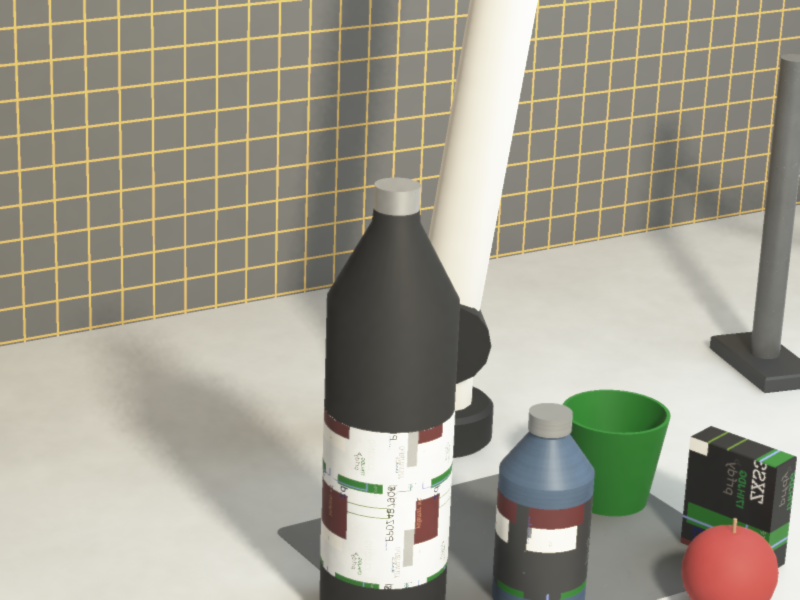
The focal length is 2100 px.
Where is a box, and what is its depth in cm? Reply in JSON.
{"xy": [738, 488], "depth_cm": 152.5}
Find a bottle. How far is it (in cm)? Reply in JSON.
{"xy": [543, 512], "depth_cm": 143.1}
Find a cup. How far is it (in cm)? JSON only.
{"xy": [619, 452], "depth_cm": 158.2}
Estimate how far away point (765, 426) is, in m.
1.780
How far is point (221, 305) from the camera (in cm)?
199.0
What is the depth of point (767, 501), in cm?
151.1
